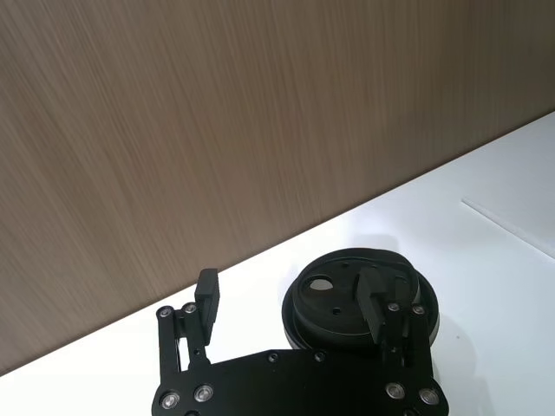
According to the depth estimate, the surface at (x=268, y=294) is 36.6 cm from the camera.
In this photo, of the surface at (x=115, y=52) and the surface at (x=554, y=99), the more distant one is the surface at (x=554, y=99).
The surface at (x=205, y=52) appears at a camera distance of 32.8 cm.
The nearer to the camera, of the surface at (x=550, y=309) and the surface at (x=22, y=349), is the surface at (x=550, y=309).
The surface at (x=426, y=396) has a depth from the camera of 11.0 cm.
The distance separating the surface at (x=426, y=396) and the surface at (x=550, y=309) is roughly 23.9 cm.
